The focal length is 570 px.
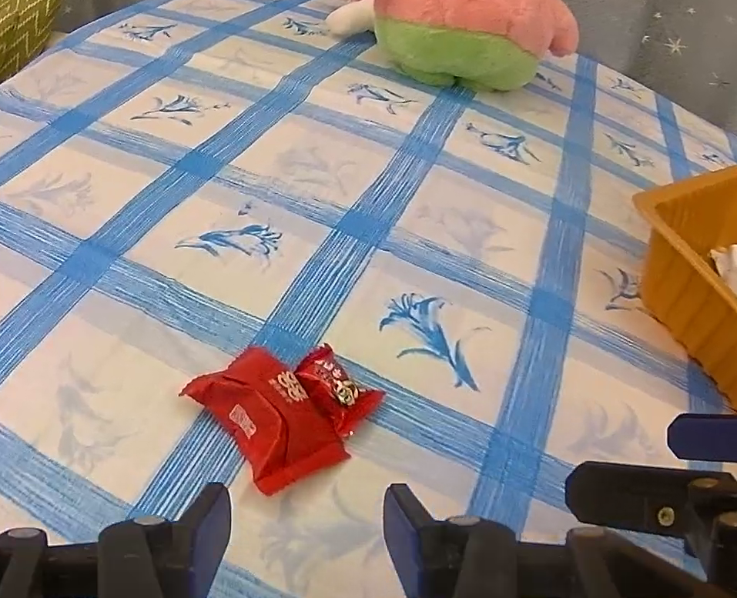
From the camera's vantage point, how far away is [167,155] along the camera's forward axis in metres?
0.36

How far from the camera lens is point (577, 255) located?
0.37 m

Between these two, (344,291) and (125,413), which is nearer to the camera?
(125,413)

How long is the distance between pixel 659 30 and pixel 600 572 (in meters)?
0.86

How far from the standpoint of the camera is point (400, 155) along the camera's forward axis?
0.40 metres

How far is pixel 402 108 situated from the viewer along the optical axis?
45.1 centimetres

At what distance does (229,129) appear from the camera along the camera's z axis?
389mm

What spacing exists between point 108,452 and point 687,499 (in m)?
0.21

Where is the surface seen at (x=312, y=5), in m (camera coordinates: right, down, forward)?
(-0.058, -0.346, 0.611)

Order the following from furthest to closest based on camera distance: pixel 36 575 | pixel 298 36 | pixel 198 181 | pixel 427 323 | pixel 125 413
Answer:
1. pixel 298 36
2. pixel 198 181
3. pixel 427 323
4. pixel 125 413
5. pixel 36 575

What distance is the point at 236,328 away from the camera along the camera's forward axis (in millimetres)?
270

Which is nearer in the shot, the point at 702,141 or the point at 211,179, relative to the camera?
the point at 211,179

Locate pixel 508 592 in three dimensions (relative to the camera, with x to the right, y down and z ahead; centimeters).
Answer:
(2.1, 4.1, 7.3)

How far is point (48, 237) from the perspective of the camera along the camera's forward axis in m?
0.28

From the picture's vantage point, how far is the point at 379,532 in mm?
213

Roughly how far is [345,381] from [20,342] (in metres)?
0.15

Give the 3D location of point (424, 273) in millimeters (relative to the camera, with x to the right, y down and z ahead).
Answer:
(32, -15, 324)

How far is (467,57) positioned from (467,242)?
0.663 ft

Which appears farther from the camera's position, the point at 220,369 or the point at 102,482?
the point at 220,369

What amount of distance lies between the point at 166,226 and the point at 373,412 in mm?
157

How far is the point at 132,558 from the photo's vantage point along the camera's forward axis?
7.8cm

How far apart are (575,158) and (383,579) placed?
38.8cm

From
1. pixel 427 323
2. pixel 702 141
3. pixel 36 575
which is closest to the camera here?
pixel 36 575
